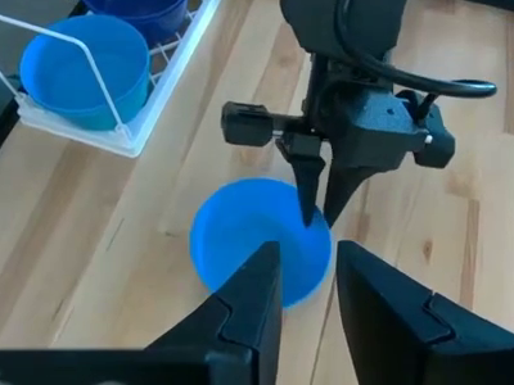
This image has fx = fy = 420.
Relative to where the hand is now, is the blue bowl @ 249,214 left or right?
Left
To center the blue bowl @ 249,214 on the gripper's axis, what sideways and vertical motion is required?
3.7 centimetres left; 9.8 centimetres down
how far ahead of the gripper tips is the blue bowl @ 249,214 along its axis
25.6 centimetres
